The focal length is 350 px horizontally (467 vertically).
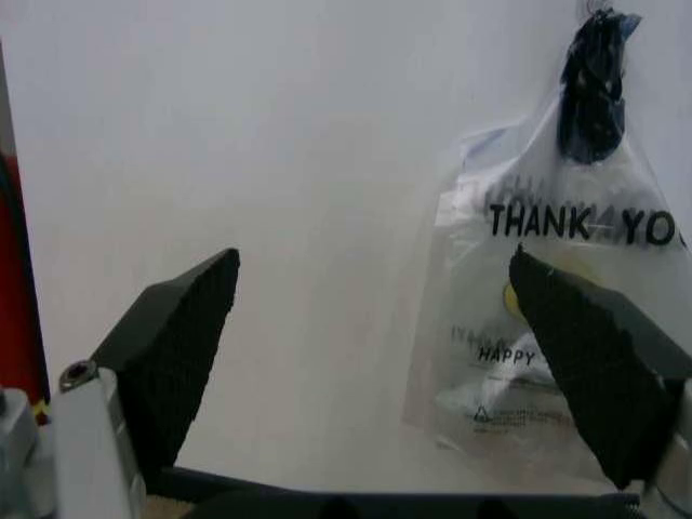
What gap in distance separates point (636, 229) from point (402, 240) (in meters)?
0.271

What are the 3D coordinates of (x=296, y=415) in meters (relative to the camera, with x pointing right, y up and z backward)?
(-0.077, -0.189, -0.571)

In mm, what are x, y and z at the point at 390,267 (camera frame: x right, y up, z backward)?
(67, -8, -505)

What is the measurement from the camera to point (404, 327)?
1.704 feet

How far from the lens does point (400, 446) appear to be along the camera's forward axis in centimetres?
56.0

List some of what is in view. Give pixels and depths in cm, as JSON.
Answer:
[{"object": "bag", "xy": [475, 281], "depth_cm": 44.9}]

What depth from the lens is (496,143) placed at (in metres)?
0.444

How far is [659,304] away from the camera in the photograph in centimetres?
41.4

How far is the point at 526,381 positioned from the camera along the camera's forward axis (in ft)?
1.516

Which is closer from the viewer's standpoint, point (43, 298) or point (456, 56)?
point (456, 56)

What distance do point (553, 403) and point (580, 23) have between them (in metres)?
0.356

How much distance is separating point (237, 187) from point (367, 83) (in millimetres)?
210

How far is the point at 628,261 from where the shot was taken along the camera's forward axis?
0.413 m

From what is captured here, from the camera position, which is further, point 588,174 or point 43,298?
point 43,298

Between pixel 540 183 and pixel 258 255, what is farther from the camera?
pixel 258 255

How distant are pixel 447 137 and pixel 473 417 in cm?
28.2

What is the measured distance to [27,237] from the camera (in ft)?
1.831

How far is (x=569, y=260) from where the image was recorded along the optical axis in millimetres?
441
